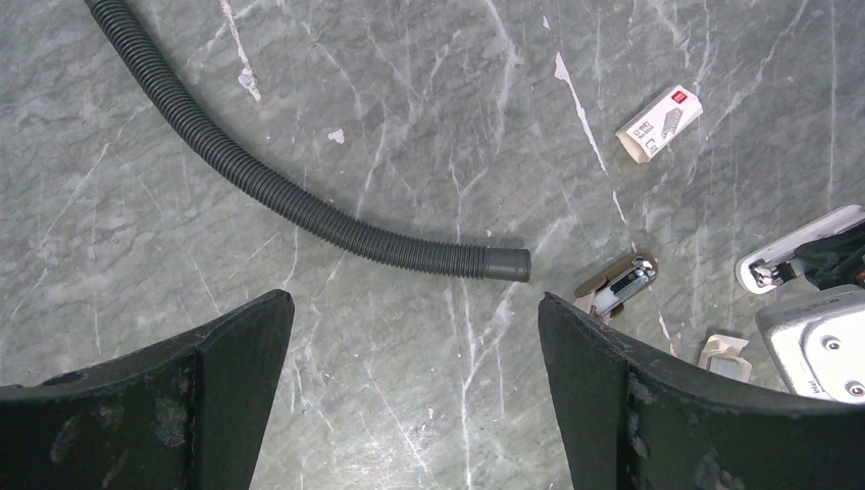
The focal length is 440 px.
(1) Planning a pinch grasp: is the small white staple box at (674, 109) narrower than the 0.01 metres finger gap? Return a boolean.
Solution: False
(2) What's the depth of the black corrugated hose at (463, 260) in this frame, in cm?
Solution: ~31.4 centimetres.
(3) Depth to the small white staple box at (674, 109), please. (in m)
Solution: ~0.316 metres.
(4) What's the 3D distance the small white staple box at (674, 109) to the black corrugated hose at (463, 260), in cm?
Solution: ~18.8 centimetres.
